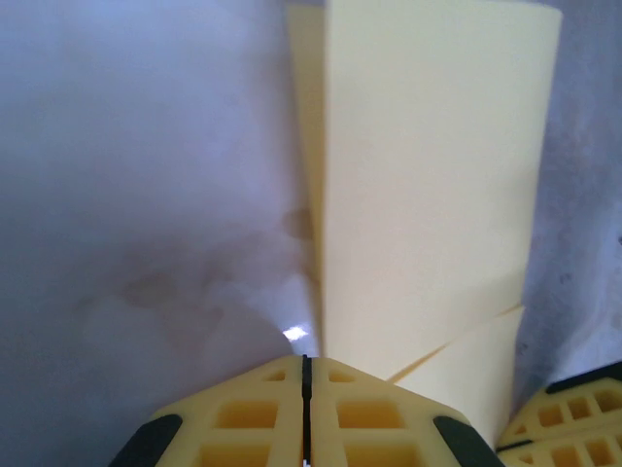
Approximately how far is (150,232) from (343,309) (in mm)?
55

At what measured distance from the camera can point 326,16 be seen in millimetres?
89

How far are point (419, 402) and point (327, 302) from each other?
0.037 m

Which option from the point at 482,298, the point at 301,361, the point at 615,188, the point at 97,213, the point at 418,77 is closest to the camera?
the point at 97,213

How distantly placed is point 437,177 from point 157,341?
0.096 meters

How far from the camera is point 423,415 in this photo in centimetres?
6.4

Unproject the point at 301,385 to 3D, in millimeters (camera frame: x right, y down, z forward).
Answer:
(-1, 29, 75)

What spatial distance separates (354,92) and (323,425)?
0.077m

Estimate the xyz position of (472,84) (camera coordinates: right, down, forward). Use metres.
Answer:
(0.058, -0.052, 0.130)

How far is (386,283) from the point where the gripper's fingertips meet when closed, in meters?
0.037

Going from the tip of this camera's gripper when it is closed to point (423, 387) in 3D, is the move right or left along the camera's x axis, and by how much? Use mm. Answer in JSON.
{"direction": "right", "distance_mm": 41}

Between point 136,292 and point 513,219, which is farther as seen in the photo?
point 513,219

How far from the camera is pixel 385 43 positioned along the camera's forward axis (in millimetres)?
102

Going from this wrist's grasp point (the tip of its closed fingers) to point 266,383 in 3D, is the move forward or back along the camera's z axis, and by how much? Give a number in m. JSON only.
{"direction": "back", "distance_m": 0.018}

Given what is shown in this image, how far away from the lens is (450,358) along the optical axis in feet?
0.468

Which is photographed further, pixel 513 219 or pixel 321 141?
pixel 513 219

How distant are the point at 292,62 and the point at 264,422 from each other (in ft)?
0.249

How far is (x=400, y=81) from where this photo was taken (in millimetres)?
107

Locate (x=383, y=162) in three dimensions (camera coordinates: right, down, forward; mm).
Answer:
(22, -21, 107)

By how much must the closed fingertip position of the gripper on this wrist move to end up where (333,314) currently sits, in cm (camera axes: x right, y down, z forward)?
(0.7, -1.4, 0.8)

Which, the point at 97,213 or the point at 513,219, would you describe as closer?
the point at 97,213

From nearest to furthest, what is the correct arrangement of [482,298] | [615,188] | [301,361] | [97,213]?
[97,213] → [301,361] → [482,298] → [615,188]

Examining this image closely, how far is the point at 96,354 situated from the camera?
0.068 meters

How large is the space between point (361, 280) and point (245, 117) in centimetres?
5.4

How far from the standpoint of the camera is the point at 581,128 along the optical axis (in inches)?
7.59

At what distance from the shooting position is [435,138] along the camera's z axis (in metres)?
0.121

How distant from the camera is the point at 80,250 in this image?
0.212 feet
